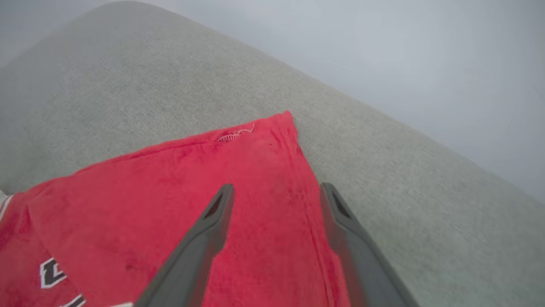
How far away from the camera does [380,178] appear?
21.0 cm

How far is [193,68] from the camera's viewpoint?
0.943 ft

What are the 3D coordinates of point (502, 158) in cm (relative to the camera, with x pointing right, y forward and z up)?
(37.7, 32.7, -1.1)

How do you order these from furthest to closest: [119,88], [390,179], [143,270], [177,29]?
[177,29] → [119,88] → [390,179] → [143,270]

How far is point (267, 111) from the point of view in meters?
0.247

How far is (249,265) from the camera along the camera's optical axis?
16.8 cm

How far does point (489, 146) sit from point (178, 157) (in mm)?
463

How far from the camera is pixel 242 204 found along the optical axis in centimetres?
19.2

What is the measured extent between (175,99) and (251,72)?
104 mm

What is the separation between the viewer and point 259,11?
40.8 centimetres

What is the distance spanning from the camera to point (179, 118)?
0.243 m

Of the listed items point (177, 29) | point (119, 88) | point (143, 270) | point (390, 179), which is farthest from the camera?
point (177, 29)

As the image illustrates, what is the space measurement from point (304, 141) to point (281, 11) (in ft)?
0.954

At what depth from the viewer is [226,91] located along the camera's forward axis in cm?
26.4

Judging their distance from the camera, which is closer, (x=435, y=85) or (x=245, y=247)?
(x=245, y=247)

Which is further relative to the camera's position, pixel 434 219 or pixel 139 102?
pixel 139 102

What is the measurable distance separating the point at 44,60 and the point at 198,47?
0.249m

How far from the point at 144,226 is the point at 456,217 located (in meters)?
0.288

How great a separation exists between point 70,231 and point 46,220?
0.103ft

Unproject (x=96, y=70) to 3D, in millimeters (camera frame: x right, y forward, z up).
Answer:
(-247, 290, 115)

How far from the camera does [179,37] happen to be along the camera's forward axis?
1.069ft

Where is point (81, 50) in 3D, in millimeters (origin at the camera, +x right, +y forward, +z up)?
(-296, 316, 157)

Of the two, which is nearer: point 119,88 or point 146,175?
point 146,175
